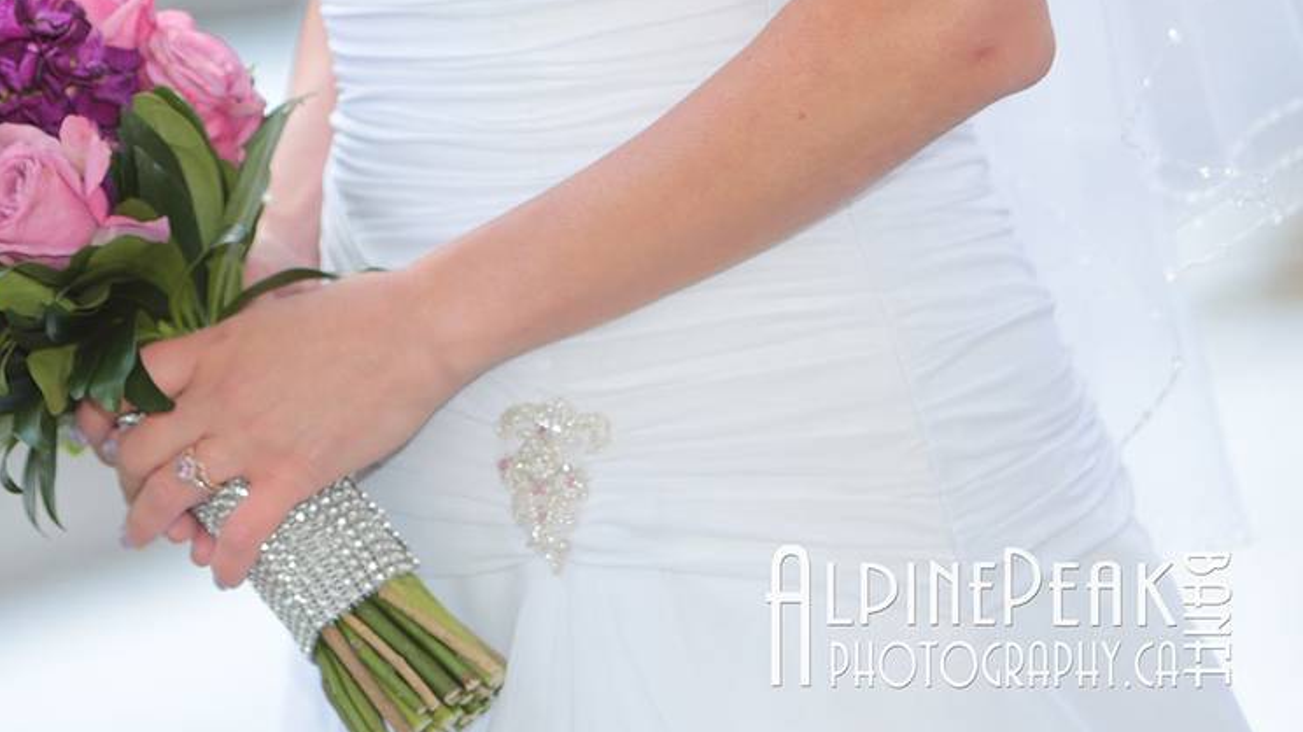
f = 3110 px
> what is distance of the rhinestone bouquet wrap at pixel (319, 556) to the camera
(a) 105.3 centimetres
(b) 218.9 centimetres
a
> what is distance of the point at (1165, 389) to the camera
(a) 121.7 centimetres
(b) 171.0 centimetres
a
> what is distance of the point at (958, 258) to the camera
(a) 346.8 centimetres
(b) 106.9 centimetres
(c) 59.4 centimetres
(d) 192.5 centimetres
b
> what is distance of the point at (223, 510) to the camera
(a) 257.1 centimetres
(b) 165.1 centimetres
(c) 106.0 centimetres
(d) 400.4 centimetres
c
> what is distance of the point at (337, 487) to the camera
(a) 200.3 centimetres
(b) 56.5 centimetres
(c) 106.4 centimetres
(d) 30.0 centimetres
c
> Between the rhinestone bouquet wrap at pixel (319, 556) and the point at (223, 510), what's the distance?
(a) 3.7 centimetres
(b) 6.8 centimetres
a
